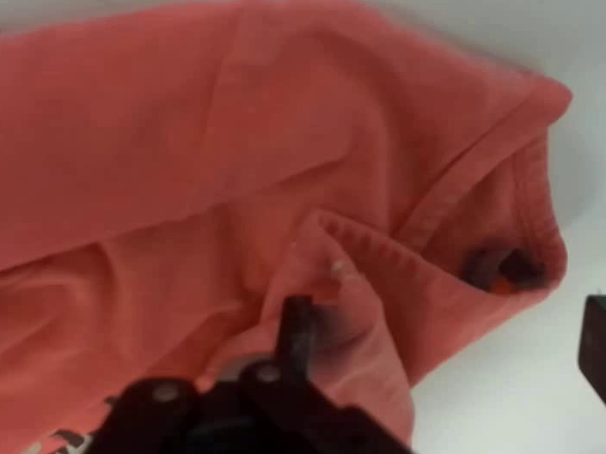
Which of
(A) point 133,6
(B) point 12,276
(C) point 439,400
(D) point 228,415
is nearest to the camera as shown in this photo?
(D) point 228,415

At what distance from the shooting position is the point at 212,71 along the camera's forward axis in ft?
0.462

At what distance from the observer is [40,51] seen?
0.432ft

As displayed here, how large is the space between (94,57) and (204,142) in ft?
0.096

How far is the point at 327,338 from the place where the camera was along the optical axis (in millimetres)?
176

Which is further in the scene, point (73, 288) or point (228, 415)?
point (73, 288)

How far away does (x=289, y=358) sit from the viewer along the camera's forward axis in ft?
0.417

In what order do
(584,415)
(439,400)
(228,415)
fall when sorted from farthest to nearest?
(584,415), (439,400), (228,415)

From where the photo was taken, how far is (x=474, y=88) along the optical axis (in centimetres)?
15.8

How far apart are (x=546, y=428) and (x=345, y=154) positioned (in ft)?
0.741

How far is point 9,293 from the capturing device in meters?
0.166

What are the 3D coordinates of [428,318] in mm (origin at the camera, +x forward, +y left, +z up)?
(193, -39, -29)

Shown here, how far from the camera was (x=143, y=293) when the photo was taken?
0.174 m

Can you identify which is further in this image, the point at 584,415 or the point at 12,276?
the point at 584,415

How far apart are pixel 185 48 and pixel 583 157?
13.0cm

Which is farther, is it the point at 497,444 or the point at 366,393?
the point at 497,444

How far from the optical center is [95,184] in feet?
0.485

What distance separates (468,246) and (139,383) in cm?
12.0

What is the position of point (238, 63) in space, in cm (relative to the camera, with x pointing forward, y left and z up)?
(14.1, 1.4, 3.6)

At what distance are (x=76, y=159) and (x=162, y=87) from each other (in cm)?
2.6

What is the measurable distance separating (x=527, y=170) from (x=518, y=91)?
33 mm

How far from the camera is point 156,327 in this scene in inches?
7.16

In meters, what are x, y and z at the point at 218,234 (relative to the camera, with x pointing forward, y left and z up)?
(0.172, 0.023, -0.002)
